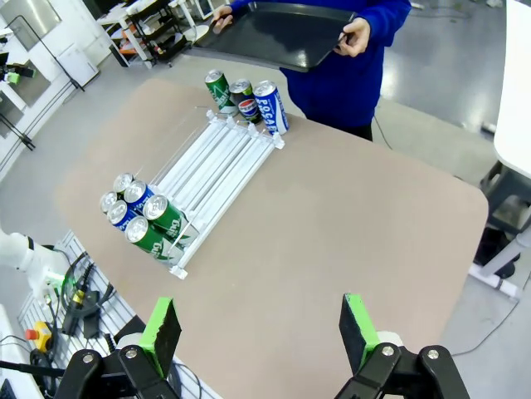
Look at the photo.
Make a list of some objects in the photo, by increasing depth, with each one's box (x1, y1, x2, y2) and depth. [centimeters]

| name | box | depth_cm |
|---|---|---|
| green soda can | [124, 216, 184, 265] | 50.2 |
| green soda can | [143, 195, 199, 245] | 51.5 |
| blue soda can | [107, 200, 138, 231] | 53.7 |
| blue soda can | [124, 180, 153, 214] | 54.9 |
| blue soda can | [253, 81, 289, 135] | 60.8 |
| black pepsi can | [229, 79, 262, 124] | 66.0 |
| green soda can | [205, 70, 238, 116] | 68.4 |
| white can rack | [150, 110, 285, 279] | 70.2 |
| white table | [97, 0, 208, 69] | 229.5 |

